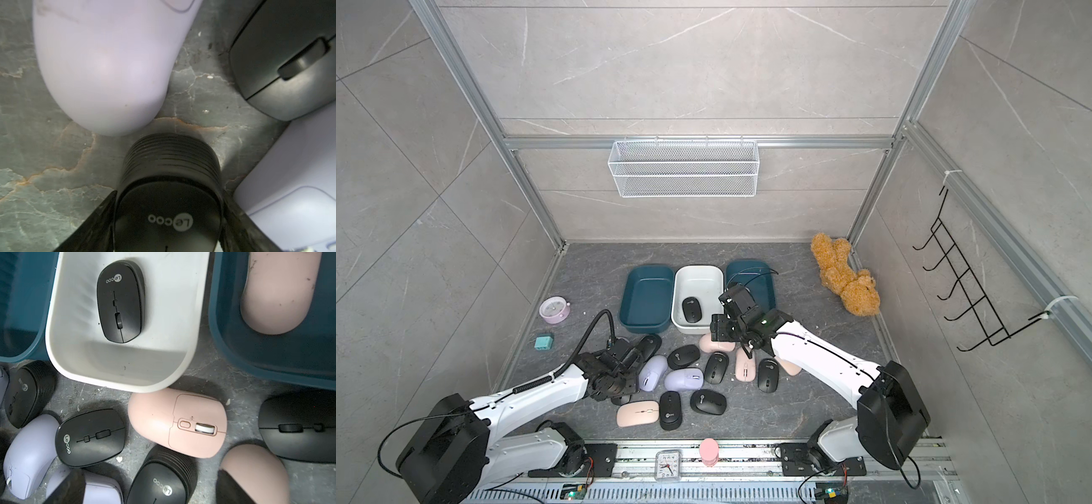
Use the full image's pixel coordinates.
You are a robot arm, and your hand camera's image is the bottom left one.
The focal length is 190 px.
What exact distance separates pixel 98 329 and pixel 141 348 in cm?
6.8

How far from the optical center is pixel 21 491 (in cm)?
24.7

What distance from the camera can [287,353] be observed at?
20.1 cm

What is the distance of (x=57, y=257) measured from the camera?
0.198 m

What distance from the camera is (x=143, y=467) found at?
0.205 meters

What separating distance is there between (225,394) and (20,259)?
37.4 cm

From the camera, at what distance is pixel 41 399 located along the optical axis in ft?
0.838

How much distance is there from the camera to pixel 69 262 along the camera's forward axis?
20.5 cm

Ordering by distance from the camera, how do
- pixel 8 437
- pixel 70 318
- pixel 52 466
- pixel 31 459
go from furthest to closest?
pixel 8 437, pixel 52 466, pixel 31 459, pixel 70 318

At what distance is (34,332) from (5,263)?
113 millimetres

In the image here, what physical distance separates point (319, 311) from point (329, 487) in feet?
0.499

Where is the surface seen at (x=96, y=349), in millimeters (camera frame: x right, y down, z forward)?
(-95, -36, 247)

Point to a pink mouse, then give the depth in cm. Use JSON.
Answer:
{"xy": [280, 279], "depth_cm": 17.3}

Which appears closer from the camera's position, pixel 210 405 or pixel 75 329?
pixel 210 405

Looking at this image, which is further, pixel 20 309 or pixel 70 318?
pixel 20 309

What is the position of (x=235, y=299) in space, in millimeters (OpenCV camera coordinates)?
(72, -80, 213)

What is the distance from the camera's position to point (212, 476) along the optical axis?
8.46 inches

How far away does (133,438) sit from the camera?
0.779ft
